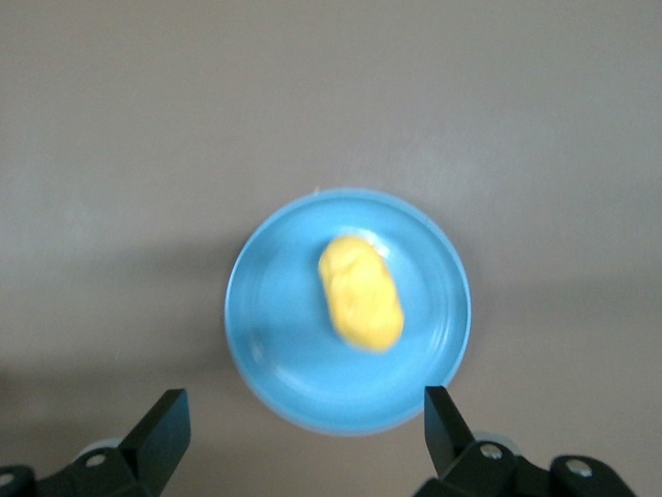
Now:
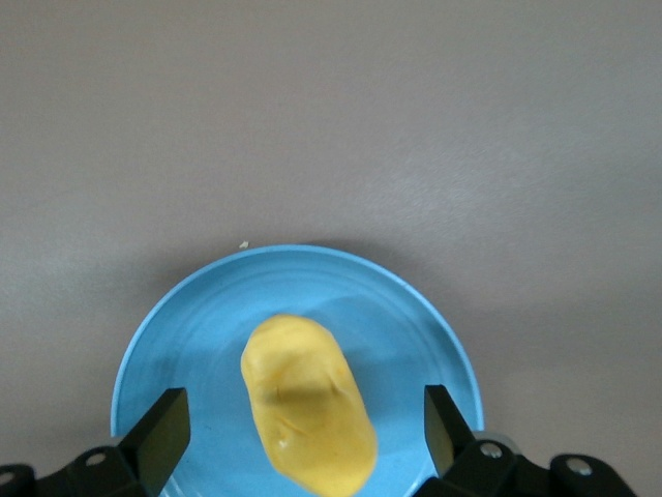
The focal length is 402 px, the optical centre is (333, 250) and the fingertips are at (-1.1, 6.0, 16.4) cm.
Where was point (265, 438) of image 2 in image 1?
[336, 308]
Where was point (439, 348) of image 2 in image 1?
[445, 269]
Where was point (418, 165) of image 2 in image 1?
[438, 142]
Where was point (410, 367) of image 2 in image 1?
[426, 279]
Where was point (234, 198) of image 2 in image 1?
[310, 155]
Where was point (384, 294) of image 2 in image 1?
[413, 231]
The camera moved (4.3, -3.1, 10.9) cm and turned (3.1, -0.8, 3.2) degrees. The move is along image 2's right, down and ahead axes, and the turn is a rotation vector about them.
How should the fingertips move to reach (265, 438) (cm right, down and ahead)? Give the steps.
Match in image 1: (336, 308)
Lens distortion: small
With the camera's turn undone = (336, 308) rotated by (-3.1, 0.8, -3.2) degrees = (346, 330)
Shift in y = 330 - 438 = -108 px
Pixels from centre = 330 - 250 = 80 px
Depth = (focal length * move down - pixels from centre * move ahead) / shift = (402 * (-3.1) - 80 * 10.9) / (-108) = (-1246.2 - 872) / (-108) = -2118.2 / (-108) = 19.6 cm
Right of the camera ~ -3.4 cm
Down from the camera ~ 9.3 cm
From the fingertips = (right, down, depth) - fingertips = (-3.4, 9.3, 19.6) - (-1.1, 6.0, 16.4) = (-2.3, 3.3, 3.2) cm
If I closed now, would that point be between the fingertips? no
